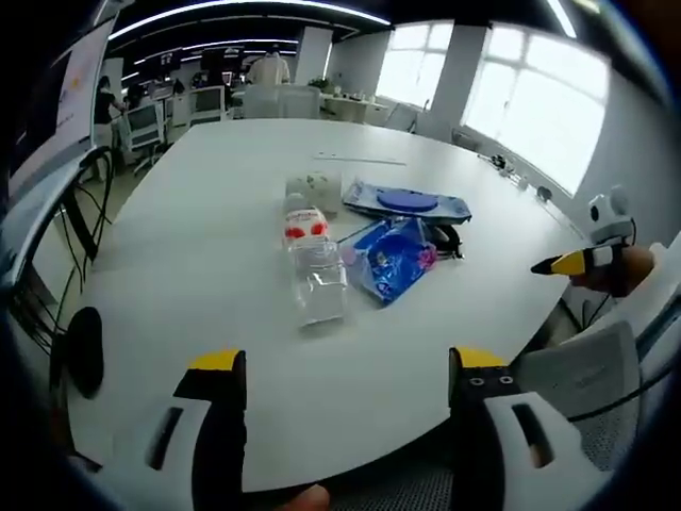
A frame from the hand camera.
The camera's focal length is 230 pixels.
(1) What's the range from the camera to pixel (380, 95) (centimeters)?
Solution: I'd say 367.5 cm.
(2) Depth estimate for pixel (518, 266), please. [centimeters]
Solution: It's 36.4 cm away.
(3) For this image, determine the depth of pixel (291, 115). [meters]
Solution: Around 1.063 m.
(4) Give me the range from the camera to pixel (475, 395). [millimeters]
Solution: Roughly 61 mm from the viewpoint.
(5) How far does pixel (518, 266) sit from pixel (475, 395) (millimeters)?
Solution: 429 mm
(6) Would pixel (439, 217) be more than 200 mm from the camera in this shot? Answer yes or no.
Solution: Yes.
